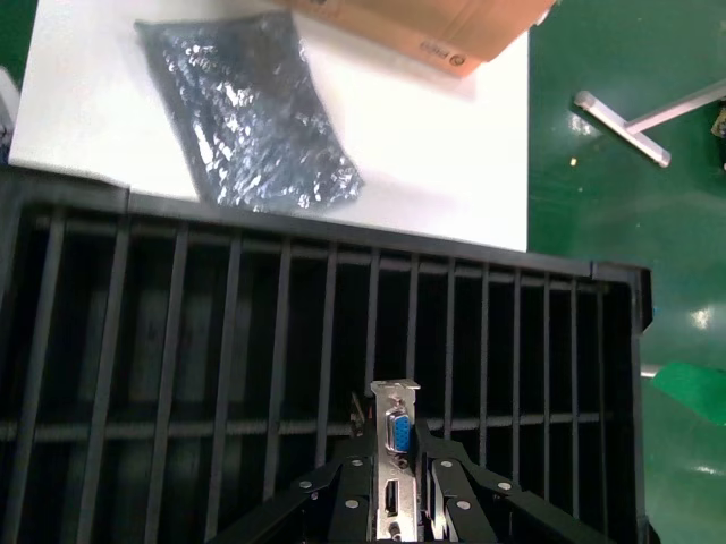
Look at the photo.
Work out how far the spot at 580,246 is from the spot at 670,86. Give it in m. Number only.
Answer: 0.97
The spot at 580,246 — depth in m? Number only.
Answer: 1.61
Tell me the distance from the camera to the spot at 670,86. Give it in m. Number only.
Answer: 1.93
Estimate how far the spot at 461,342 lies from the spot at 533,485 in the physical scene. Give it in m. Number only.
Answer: 0.16
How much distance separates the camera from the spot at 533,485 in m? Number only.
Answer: 0.44
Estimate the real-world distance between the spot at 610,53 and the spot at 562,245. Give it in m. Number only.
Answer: 0.89
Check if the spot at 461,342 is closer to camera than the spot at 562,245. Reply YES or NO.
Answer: YES.
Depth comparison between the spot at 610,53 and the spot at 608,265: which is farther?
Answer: spot at 610,53
